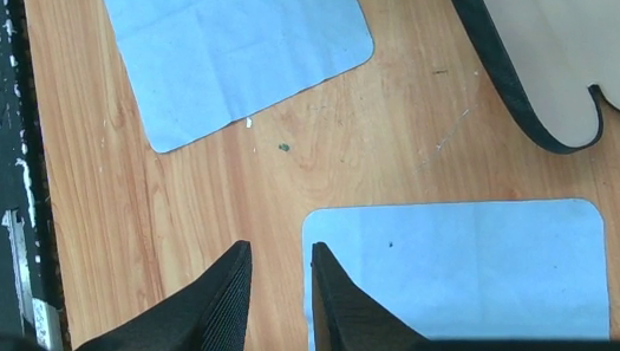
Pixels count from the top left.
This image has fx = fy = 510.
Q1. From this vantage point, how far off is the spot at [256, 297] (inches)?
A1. 10.7 inches or so.

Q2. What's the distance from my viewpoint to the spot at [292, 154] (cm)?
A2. 27.2 centimetres.

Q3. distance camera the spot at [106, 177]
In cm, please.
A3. Depth: 30.1 centimetres.

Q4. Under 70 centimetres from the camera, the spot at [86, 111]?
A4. Yes.

